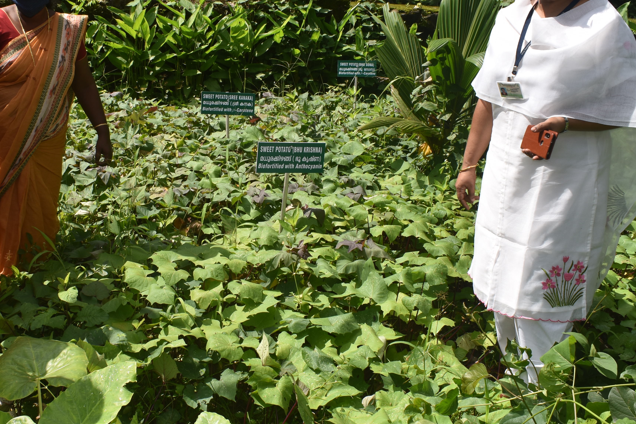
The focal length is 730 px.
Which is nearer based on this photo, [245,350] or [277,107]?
[245,350]

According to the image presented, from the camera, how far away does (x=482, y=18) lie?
4.69 m

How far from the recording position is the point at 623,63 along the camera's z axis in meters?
2.31

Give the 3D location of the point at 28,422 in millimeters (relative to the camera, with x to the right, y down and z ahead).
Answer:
(-610, 444, 1503)

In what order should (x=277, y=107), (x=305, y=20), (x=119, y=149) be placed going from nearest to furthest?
(x=119, y=149) < (x=277, y=107) < (x=305, y=20)

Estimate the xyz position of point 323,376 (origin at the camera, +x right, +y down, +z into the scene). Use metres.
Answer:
(0.01, 0.50, 2.28)

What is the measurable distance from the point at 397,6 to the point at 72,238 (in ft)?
17.2

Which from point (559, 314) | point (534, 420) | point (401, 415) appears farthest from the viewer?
point (559, 314)

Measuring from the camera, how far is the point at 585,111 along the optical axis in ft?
7.60

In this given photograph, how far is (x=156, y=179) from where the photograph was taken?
3.89 metres

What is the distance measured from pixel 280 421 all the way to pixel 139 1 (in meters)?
5.04

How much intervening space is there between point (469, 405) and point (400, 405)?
1.07 ft

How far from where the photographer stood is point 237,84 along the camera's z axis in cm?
638

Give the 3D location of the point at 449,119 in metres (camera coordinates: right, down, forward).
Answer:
(0.80, -0.57, 4.65)

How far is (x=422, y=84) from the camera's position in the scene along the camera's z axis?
4.71 metres

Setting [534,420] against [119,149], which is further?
[119,149]

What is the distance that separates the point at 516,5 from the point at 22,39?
1928 millimetres

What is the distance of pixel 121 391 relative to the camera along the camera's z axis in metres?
1.61

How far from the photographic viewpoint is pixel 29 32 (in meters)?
2.96

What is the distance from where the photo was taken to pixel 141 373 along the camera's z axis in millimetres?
2409

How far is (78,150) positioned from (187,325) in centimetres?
227

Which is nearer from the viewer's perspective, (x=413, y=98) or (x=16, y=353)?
(x=16, y=353)

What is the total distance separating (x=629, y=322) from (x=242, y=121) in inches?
118
